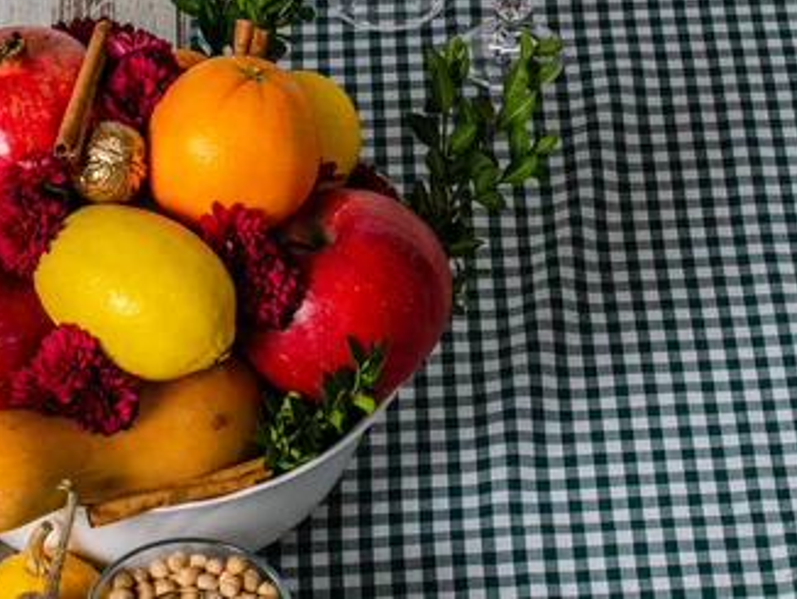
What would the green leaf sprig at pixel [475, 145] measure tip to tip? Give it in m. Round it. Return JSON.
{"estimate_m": 0.14}
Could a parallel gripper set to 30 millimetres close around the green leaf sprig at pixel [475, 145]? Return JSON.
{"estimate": false}
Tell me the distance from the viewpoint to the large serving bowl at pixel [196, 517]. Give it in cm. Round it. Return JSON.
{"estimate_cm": 130}
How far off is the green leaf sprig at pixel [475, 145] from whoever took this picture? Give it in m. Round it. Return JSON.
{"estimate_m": 1.39}
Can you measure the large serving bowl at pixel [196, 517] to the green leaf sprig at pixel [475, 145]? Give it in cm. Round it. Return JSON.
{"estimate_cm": 23}
